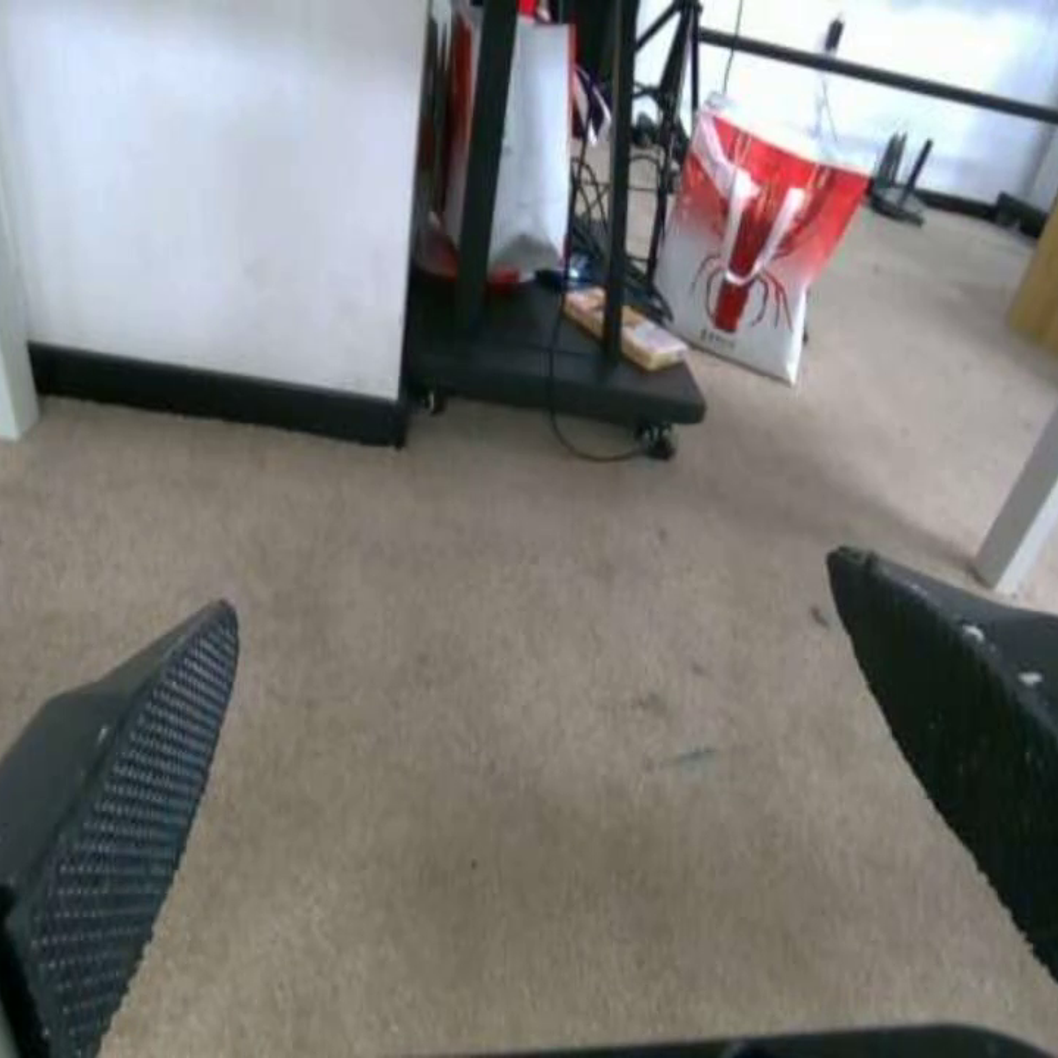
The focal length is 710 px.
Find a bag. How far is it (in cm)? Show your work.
Pixel: (764, 207)
Opposite edges: (674, 209), (823, 264)
Size in pixels = sqrt((823 - 674)^2 + (264 - 209)^2) = 159 px
Real size: about 25.2 cm
Depth = focal length * real size / size in pixels = 710 * 25.2 / 159 = 112.5 cm
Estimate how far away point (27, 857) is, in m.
0.07
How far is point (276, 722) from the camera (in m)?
0.57
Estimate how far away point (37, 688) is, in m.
0.56
